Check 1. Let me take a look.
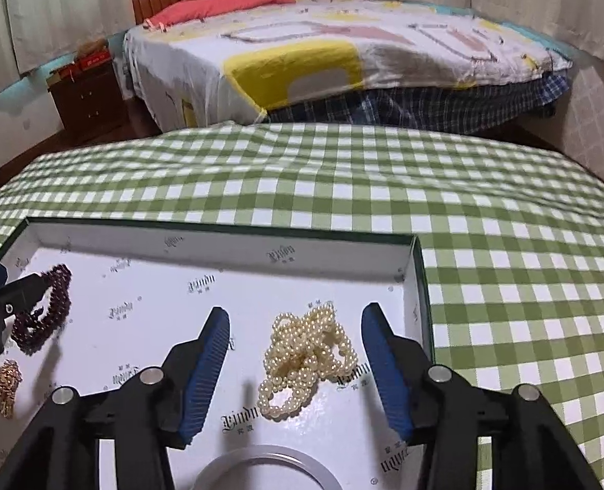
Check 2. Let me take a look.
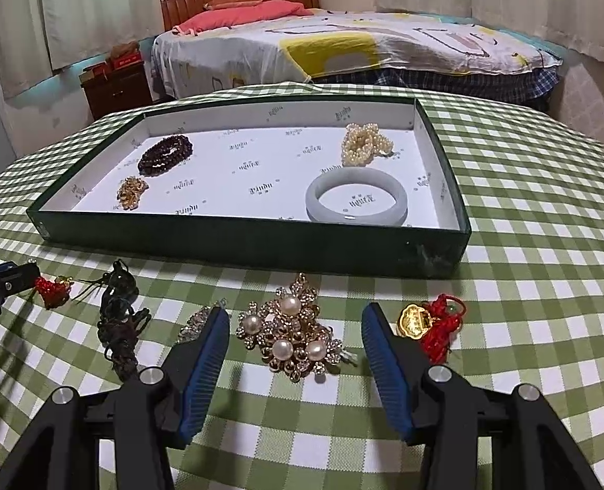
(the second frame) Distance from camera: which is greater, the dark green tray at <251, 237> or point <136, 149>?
Point <136, 149>.
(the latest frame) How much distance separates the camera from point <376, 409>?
11.4 cm.
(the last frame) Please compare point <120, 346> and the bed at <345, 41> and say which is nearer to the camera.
Point <120, 346>.
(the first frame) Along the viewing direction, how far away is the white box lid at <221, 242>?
18.8 cm.
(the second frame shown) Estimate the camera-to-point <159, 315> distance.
15.7 cm.
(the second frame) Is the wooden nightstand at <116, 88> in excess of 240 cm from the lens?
No.
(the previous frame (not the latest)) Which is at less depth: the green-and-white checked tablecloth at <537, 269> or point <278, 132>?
The green-and-white checked tablecloth at <537, 269>.
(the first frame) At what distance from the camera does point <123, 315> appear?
17.7 cm.
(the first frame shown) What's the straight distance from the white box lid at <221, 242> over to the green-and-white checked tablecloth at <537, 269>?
21.7 cm.
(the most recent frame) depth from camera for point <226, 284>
17.1 cm.
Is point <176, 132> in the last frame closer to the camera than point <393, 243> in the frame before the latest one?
No.
